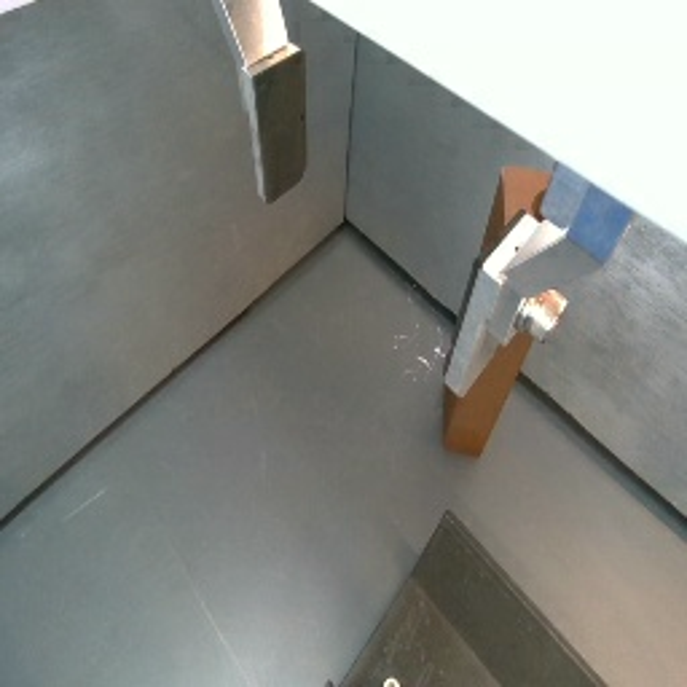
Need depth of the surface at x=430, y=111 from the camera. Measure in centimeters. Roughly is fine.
around 37 cm
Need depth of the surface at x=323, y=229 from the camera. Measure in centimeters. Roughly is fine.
around 40 cm
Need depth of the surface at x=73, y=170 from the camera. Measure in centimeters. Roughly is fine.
around 29 cm
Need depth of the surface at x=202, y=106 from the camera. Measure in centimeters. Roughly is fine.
around 33 cm
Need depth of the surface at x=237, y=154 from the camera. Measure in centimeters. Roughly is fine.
around 35 cm
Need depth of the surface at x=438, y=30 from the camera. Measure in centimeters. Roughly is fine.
around 8 cm
